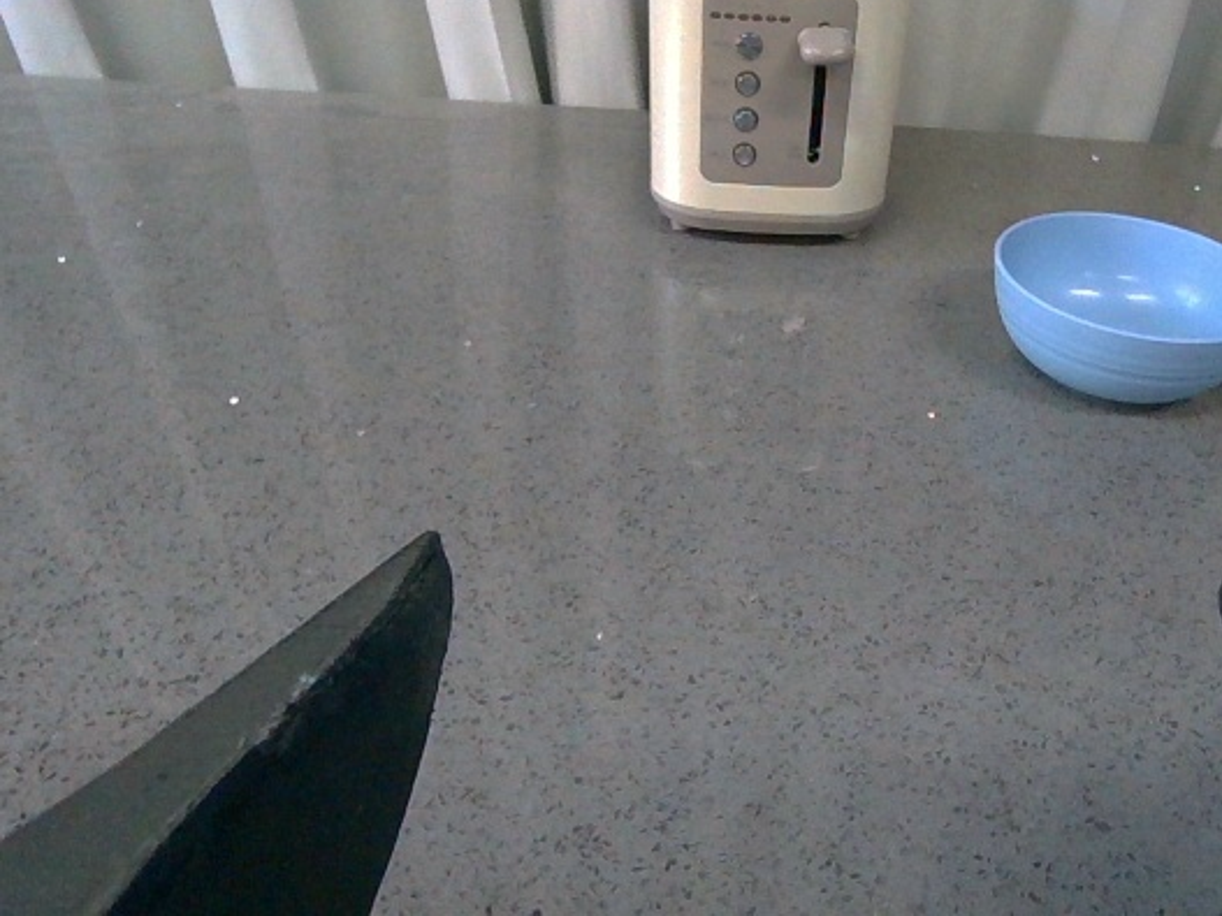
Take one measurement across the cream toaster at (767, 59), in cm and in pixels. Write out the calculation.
Real size ≈ 14.3 cm
Edges: (651, 53), (901, 66)
Apparent size = √((901 - 651)² + (66 - 53)²) = 250 px
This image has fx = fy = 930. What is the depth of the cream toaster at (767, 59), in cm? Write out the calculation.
Distance from the camera = focal length · real size / apparent size = 930 · 14.3 / 250 = 53.2 cm
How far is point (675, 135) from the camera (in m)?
0.55
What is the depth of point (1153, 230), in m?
0.50
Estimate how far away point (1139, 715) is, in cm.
29.9
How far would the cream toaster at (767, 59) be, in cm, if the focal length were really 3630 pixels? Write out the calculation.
Distance from the camera = focal length · real size / apparent size = 3630 · 14.3 / 250 = 207.6 cm
